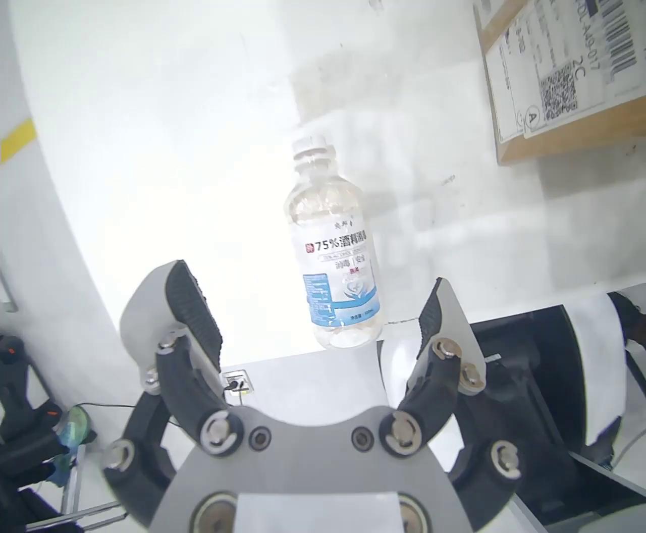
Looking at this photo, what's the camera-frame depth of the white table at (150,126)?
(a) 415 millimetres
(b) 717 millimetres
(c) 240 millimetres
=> c
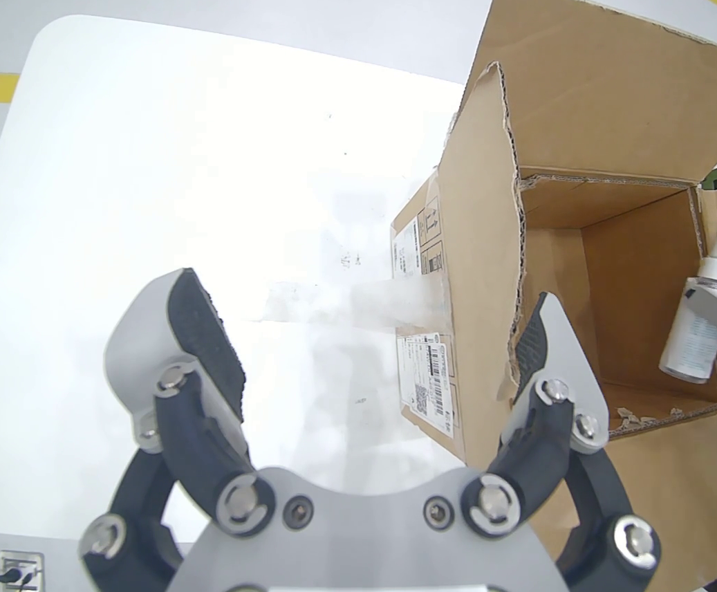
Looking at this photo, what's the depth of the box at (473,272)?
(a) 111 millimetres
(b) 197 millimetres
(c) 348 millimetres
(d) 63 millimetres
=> b
